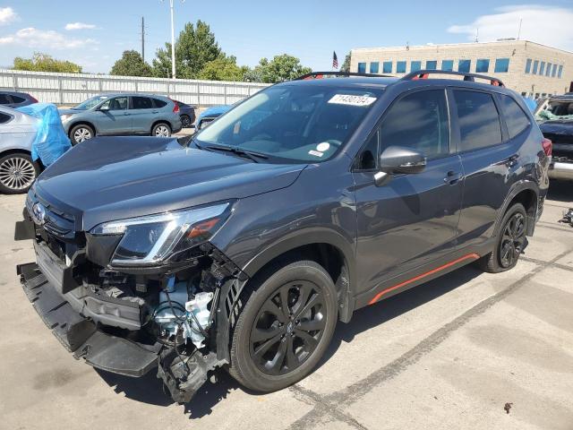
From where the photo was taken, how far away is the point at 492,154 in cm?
421

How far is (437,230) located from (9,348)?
3.17 meters

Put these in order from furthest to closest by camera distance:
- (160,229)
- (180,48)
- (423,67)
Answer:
1. (180,48)
2. (423,67)
3. (160,229)

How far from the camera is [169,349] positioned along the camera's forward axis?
2471mm

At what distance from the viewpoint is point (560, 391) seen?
10.2 ft

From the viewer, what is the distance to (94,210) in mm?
2418

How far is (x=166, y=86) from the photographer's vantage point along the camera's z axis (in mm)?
31000

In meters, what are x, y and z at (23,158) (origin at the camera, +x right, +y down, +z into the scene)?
(-4.44, -0.96, 8.20)

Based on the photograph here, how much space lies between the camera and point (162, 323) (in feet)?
8.34

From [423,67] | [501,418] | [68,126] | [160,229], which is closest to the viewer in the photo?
[160,229]

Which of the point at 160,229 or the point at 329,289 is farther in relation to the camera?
the point at 329,289

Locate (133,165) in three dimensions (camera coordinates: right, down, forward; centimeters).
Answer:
(-97, -32, 309)

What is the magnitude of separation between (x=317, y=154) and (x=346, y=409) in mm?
1546

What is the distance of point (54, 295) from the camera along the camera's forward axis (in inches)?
113

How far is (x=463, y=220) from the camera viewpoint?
3932mm

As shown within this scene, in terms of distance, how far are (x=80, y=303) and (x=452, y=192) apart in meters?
2.70

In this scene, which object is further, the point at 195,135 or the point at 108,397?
the point at 195,135

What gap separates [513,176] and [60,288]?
388 centimetres

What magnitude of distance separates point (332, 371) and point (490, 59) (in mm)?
63505

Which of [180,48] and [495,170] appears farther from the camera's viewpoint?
[180,48]

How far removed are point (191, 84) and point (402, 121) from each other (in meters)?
30.3

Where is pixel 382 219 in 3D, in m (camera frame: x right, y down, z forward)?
(0.63, 0.03, 3.15)

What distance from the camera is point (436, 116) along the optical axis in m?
3.72
